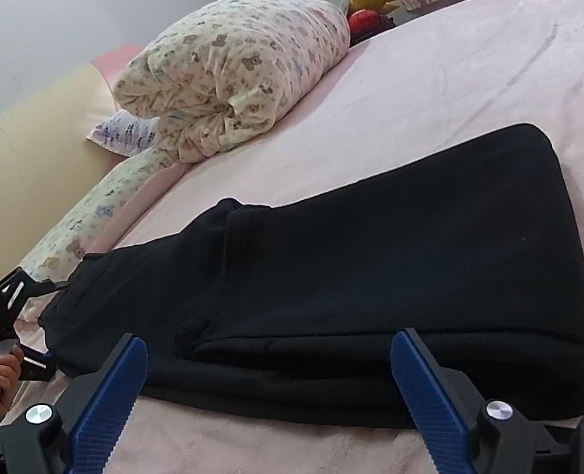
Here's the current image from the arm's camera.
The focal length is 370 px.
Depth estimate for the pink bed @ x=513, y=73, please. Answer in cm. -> The pink bed @ x=513, y=73 sits about 36.8 centimeters away.
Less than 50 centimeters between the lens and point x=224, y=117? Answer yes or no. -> No
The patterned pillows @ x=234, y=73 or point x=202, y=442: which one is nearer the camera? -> That's point x=202, y=442.
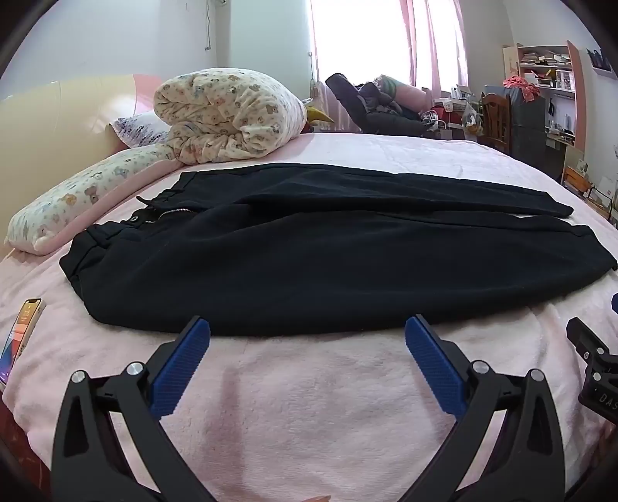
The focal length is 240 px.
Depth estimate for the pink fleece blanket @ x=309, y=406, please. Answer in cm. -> The pink fleece blanket @ x=309, y=406 sits about 10.2 centimeters away.
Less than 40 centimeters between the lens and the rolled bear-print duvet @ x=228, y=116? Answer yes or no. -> No
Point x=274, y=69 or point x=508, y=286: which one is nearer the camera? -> That's point x=508, y=286.
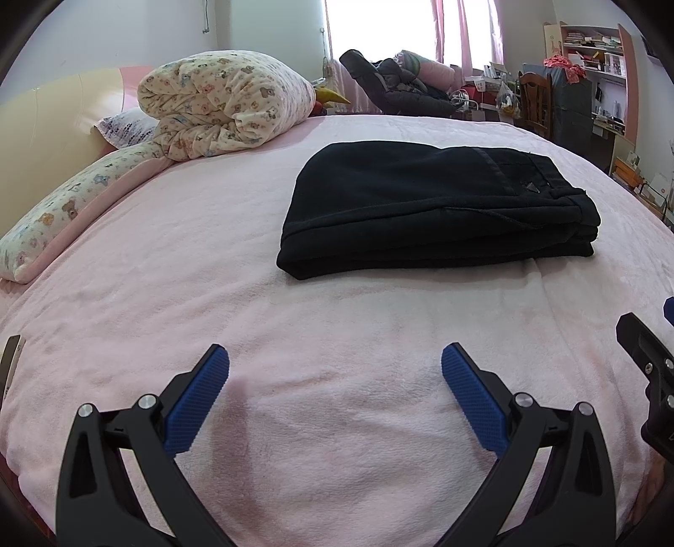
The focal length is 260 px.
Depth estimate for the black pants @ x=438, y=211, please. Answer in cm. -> The black pants @ x=438, y=211 sits about 17.1 centimeters away.
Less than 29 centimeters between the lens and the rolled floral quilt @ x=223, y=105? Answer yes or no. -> No
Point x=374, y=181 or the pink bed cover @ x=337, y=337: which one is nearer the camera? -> That's the pink bed cover @ x=337, y=337.
